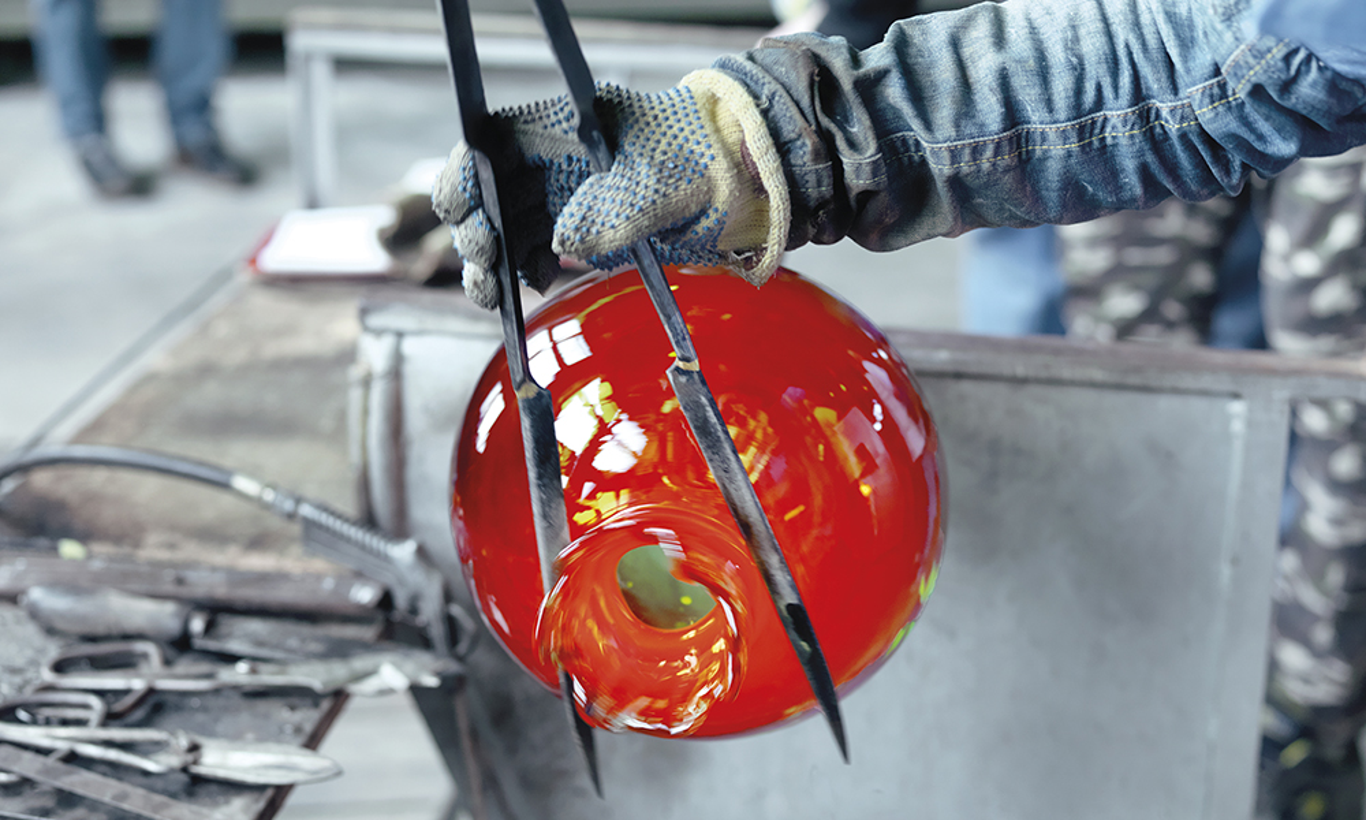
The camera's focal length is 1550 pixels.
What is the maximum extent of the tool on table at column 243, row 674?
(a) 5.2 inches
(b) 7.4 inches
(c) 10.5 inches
c
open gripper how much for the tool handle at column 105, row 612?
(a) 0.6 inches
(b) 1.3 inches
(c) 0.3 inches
b
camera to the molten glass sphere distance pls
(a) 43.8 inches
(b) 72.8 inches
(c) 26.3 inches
c
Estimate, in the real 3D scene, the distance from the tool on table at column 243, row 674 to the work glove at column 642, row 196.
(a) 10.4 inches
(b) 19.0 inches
b
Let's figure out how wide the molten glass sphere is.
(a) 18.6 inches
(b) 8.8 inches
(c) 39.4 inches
b
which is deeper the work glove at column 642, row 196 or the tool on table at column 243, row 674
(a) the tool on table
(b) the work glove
a
